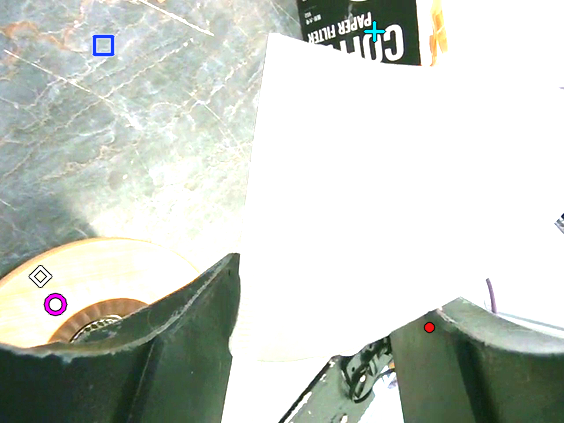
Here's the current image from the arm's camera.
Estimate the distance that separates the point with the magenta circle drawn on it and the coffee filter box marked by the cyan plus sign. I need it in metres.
0.30
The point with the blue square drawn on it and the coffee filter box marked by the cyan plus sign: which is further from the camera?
coffee filter box marked by the cyan plus sign
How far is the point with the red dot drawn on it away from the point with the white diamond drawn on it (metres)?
0.17
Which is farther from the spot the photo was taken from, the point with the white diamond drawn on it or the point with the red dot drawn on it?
point with the white diamond drawn on it
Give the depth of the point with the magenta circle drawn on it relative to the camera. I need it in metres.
0.18
